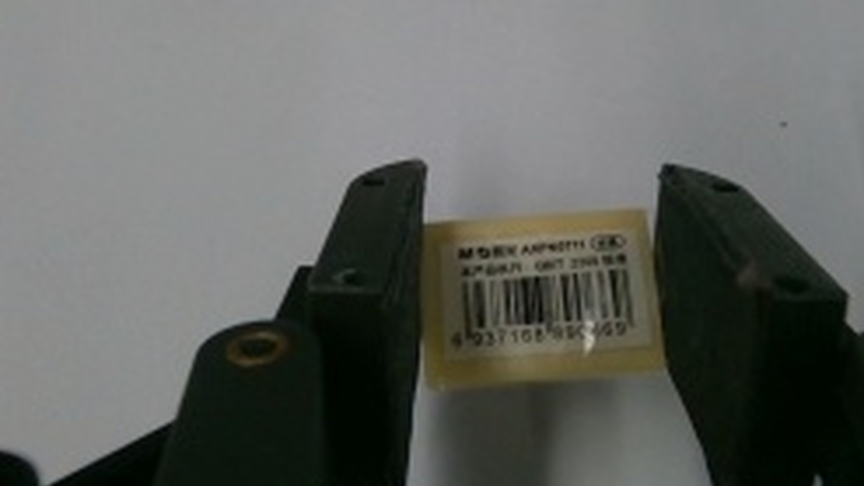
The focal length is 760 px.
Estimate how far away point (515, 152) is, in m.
0.139
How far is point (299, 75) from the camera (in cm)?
14.9
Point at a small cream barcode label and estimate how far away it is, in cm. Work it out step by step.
Pixel: (540, 288)
Opposite edges: (534, 220), (545, 380)
Span in pixels = √((545 - 534)² + (380 - 220)²) = 160 px
True span ≈ 1.8 cm
Depth = focal length · true span / span in pixels = 760 · 1.8 / 160 = 8.6 cm
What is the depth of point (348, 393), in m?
0.069
